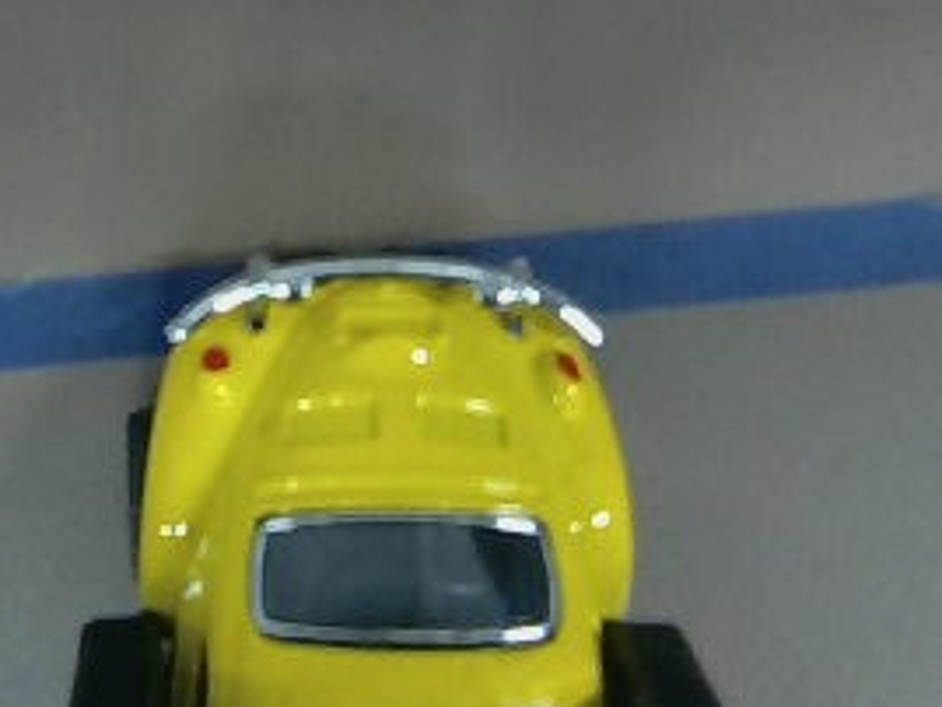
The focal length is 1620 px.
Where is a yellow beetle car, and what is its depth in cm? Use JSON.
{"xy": [376, 481], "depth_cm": 13.9}
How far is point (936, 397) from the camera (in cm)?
17.8
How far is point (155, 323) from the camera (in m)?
0.169
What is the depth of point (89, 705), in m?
0.129
